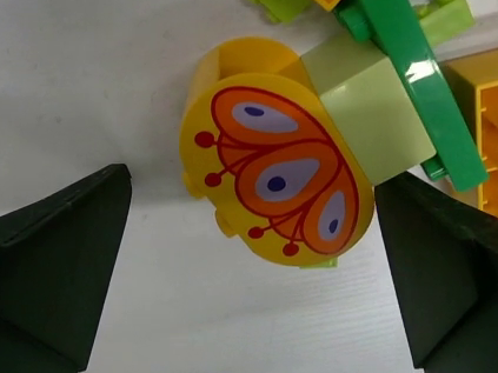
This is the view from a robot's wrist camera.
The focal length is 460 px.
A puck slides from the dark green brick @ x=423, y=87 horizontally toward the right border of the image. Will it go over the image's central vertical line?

no

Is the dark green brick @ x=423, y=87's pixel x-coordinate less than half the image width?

no

